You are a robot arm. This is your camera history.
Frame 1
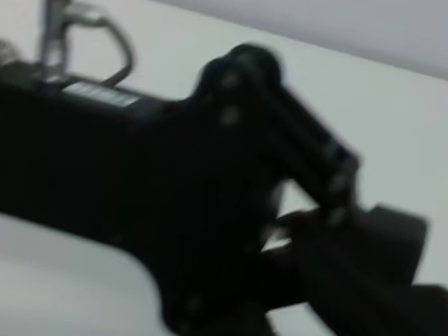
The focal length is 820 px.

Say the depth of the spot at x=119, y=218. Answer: 26.2 centimeters
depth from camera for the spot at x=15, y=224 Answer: 43.1 centimeters
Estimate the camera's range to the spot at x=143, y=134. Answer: 24.8 centimeters
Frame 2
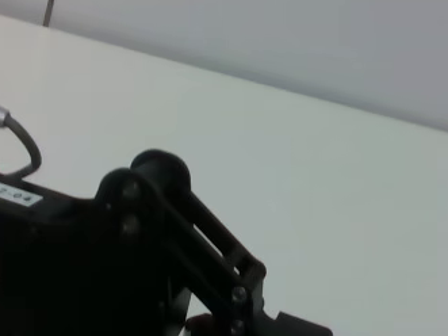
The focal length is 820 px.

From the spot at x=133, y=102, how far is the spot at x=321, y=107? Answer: 18.4 centimeters
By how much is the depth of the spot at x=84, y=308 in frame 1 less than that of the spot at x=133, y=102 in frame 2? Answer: 22.2 centimeters
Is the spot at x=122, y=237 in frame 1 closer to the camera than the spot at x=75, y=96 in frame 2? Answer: Yes
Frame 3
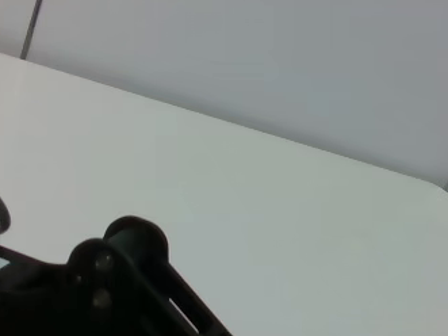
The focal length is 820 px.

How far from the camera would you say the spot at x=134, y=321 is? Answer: 22.2 centimeters
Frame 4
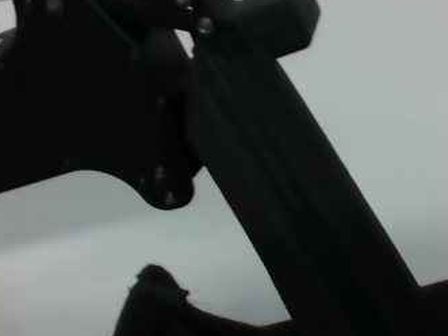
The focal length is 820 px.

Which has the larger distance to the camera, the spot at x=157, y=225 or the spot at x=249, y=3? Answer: The spot at x=157, y=225
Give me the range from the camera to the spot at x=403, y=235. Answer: 43.5 centimeters
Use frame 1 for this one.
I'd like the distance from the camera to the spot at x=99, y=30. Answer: 61.0 centimeters
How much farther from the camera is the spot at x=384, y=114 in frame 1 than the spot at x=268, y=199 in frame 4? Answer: 44.5 centimeters
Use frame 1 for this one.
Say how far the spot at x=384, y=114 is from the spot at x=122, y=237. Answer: 42.1 centimeters
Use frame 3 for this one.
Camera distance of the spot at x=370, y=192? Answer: 71.1 centimeters
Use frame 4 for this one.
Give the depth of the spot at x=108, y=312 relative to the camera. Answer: 42.3 centimeters
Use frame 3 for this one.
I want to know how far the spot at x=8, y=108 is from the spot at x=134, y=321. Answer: 40.3 centimeters
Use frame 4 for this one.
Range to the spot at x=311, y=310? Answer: 20.1 centimeters
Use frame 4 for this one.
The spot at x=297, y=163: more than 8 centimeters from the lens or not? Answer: Yes
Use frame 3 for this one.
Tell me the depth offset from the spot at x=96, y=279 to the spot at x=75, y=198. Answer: 32.0 centimeters
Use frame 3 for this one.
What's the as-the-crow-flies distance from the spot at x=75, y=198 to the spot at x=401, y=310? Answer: 24.3 centimeters
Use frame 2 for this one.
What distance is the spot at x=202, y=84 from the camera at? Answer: 68.2 centimeters
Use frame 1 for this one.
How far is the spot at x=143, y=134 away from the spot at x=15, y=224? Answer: 20.4 centimeters
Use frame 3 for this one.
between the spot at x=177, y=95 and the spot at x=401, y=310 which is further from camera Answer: The spot at x=177, y=95
